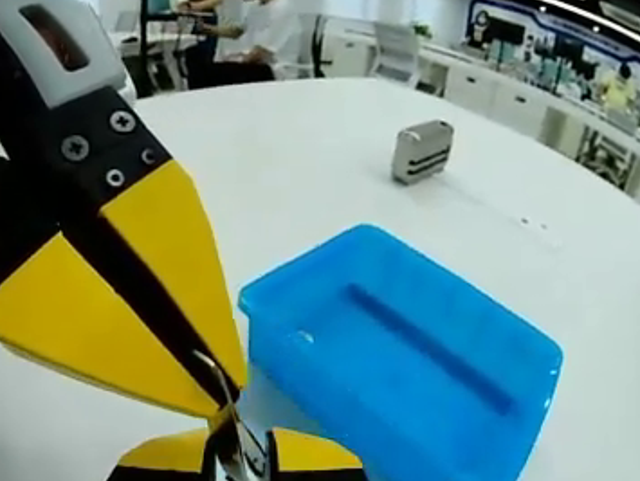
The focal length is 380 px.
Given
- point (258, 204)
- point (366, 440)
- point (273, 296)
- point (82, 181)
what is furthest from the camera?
point (258, 204)

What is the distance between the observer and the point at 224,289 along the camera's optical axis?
7.5cm

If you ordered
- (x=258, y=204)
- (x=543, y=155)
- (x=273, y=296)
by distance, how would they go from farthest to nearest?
(x=543, y=155) > (x=258, y=204) > (x=273, y=296)

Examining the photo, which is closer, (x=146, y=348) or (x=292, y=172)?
(x=146, y=348)

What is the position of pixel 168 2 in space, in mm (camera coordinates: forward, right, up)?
(1592, -727, 1264)

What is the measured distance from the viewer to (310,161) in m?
0.502

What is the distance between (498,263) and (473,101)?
8.984 feet

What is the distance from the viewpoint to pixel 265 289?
0.214 m

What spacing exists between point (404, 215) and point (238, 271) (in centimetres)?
20.6

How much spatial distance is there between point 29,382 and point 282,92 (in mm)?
749

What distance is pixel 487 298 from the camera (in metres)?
0.229

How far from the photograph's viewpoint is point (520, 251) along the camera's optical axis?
39.9 cm

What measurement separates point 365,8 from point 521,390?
567.1 cm

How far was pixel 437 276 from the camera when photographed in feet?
0.828

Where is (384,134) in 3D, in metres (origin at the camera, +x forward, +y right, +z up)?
(0.645, 0.119, 0.184)

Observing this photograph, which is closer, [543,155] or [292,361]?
[292,361]

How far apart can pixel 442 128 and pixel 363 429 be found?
0.432 metres

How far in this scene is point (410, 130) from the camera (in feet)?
1.512

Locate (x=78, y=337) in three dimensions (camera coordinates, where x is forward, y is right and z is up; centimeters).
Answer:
(5.3, -4.0, -1.7)

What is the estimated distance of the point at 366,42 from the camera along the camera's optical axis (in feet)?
10.306

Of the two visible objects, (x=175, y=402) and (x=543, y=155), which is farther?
(x=543, y=155)

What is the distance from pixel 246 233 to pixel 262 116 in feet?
1.175

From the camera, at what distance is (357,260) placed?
0.282m
